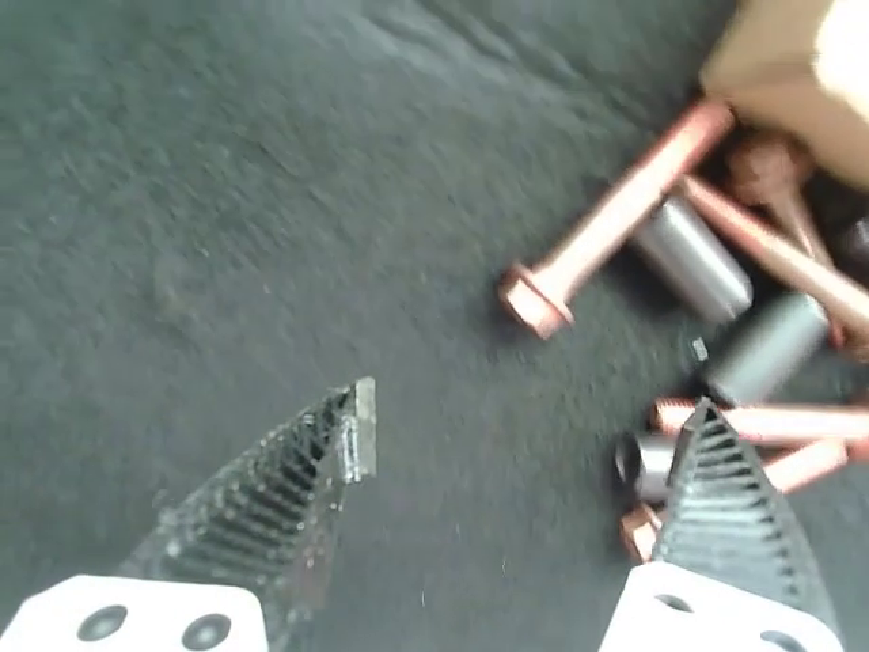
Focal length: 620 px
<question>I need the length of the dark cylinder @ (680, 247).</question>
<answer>3.3 cm</answer>
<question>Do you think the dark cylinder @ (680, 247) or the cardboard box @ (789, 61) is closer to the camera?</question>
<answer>The cardboard box</answer>
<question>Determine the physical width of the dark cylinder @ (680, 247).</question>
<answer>1.6 cm</answer>
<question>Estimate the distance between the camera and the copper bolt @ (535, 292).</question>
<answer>14.4 cm</answer>
